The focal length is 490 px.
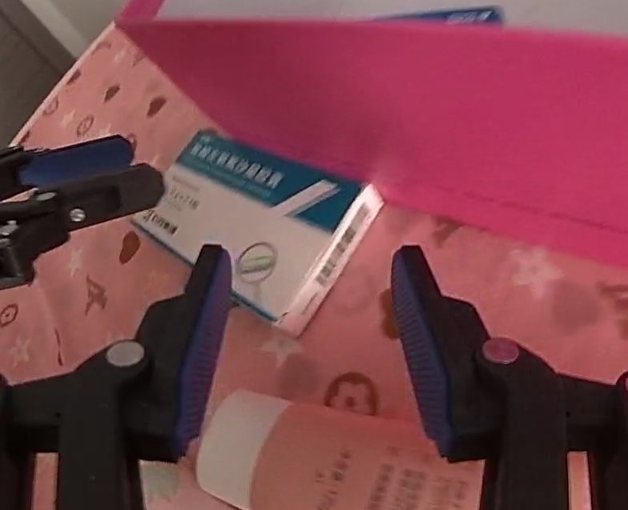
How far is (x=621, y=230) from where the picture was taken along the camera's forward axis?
4.84 inches

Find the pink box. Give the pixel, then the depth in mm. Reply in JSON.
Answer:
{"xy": [606, 146], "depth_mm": 92}

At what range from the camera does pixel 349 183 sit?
0.20 metres

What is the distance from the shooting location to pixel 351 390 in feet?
0.58

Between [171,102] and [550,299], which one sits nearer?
[550,299]

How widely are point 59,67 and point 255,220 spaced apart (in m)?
1.41

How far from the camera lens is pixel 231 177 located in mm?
230

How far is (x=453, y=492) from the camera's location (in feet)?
0.40

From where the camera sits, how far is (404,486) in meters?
0.13

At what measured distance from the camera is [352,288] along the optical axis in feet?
0.64

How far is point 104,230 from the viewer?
0.946ft

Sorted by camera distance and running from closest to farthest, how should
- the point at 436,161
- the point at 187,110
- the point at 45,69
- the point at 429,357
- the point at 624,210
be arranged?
the point at 429,357 < the point at 624,210 < the point at 436,161 < the point at 187,110 < the point at 45,69

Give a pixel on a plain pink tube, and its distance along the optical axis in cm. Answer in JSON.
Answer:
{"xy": [350, 473], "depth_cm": 13.4}

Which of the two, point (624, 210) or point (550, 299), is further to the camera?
point (550, 299)

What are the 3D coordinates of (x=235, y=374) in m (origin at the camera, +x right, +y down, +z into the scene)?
(-0.032, 0.051, 0.203)

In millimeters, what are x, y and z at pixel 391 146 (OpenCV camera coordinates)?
(24, -33, 150)

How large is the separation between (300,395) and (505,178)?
109mm

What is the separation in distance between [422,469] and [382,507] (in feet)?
0.05

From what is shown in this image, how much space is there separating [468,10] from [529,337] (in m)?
0.14
